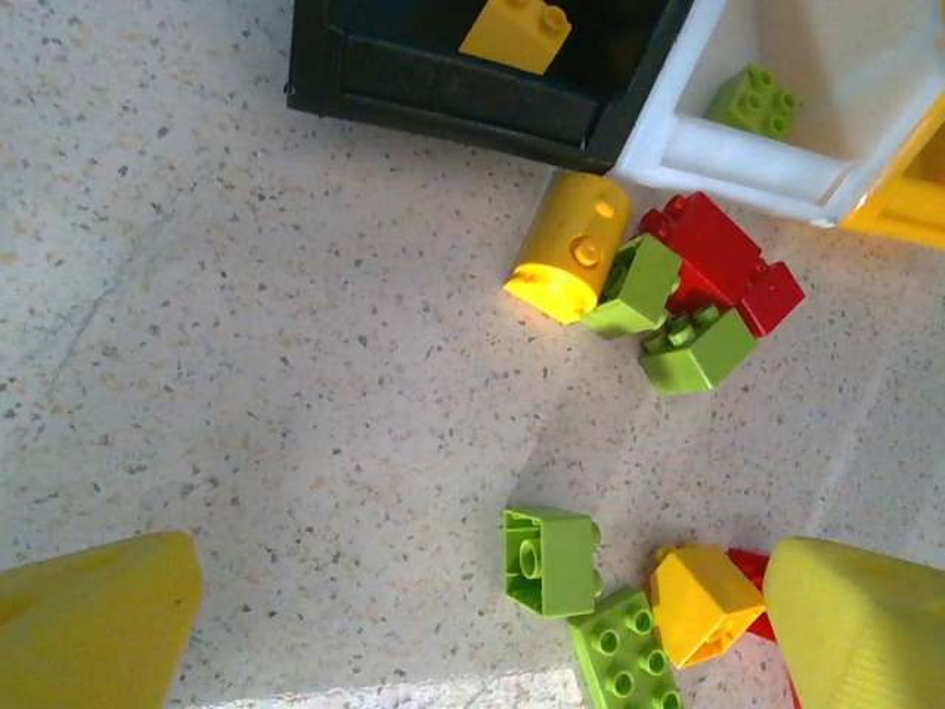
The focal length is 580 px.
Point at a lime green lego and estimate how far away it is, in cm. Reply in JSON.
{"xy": [625, 665], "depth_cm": 21.2}
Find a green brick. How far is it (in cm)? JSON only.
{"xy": [644, 272], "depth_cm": 21.5}
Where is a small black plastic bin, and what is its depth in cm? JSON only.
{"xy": [378, 62], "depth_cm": 18.0}
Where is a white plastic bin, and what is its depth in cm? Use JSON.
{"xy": [861, 62], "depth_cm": 24.7}
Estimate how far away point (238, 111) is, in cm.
20.2
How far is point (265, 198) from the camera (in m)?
0.201
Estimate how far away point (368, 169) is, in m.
0.216
